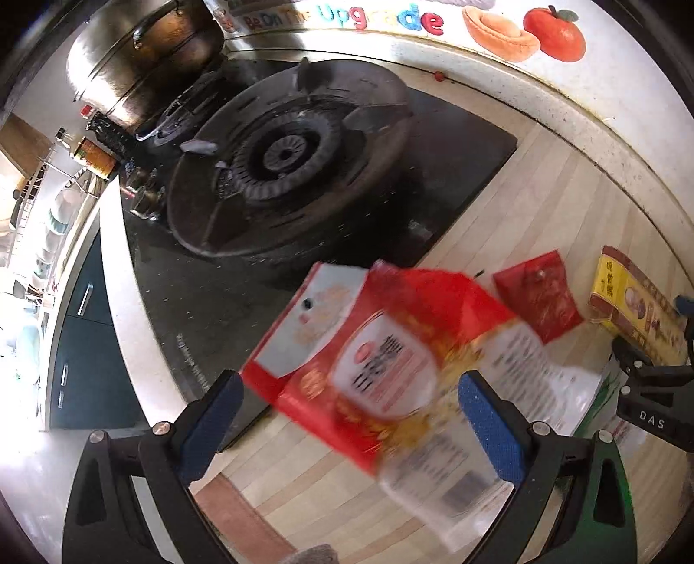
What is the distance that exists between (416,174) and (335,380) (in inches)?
6.37

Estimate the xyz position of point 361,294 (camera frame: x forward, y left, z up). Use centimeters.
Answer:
(16.0, -0.9, 0.1)

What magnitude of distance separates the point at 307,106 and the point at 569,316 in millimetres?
283

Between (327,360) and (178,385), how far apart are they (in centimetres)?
16.8

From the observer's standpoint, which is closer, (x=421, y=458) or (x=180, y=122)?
(x=421, y=458)

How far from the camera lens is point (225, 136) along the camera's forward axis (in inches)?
8.56

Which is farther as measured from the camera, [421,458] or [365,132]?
[365,132]

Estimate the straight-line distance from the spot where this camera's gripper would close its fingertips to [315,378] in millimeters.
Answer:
39

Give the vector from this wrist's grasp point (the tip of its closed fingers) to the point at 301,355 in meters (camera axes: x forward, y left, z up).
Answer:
(0.035, 0.029, -0.004)

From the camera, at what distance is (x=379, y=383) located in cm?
15.1

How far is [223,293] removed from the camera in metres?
0.213

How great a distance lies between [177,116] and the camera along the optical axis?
0.317 m

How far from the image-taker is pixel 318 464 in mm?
159

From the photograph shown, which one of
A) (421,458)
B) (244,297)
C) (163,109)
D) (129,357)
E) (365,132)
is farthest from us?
(163,109)

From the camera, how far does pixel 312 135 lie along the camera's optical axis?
0.198m

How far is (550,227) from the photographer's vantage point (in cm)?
15.0

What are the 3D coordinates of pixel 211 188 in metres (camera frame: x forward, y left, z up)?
(0.210, 0.128, 0.100)

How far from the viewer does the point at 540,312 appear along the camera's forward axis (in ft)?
0.448

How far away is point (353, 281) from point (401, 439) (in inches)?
4.07

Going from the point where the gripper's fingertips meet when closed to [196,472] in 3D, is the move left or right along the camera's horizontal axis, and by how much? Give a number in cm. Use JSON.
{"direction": "left", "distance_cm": 4.5}

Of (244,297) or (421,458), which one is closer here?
(421,458)

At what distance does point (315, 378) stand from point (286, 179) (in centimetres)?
14.6

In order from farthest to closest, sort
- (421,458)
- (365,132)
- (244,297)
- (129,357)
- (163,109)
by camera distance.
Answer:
(163,109)
(129,357)
(244,297)
(365,132)
(421,458)

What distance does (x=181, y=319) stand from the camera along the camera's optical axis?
22.3 cm

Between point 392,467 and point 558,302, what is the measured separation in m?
0.153

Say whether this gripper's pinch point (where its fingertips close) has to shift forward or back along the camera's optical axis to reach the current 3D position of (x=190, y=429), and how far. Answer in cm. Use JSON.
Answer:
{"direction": "back", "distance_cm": 6.9}

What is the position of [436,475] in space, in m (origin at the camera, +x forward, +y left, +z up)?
(0.136, -0.058, -0.117)
